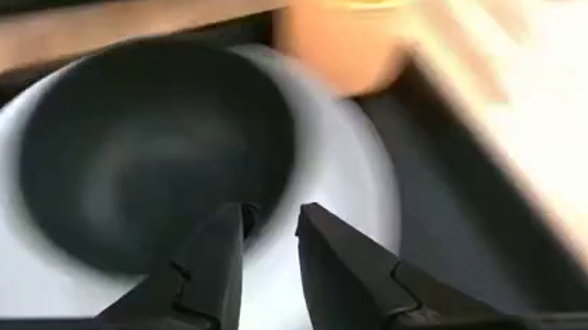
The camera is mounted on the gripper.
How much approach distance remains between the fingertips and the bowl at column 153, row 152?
About 15.7 cm.
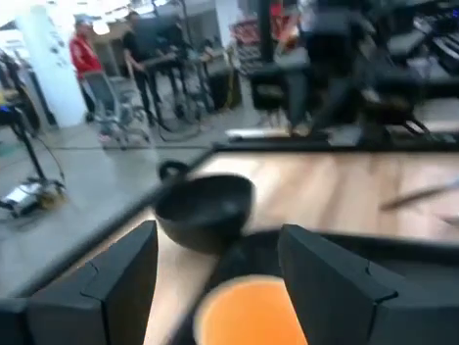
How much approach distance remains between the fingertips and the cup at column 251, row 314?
About 11.8 cm.
